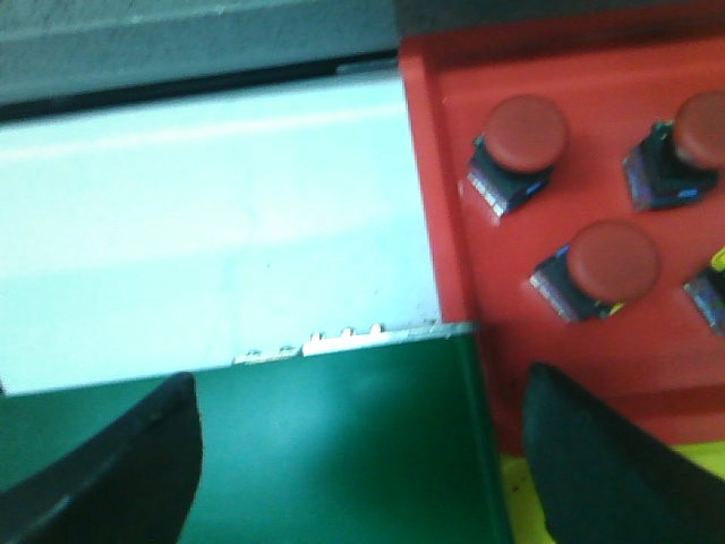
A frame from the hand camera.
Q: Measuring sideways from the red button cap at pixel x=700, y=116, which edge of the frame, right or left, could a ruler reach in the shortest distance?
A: right
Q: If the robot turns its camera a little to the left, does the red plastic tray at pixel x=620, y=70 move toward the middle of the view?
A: no
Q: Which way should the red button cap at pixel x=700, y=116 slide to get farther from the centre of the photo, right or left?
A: right
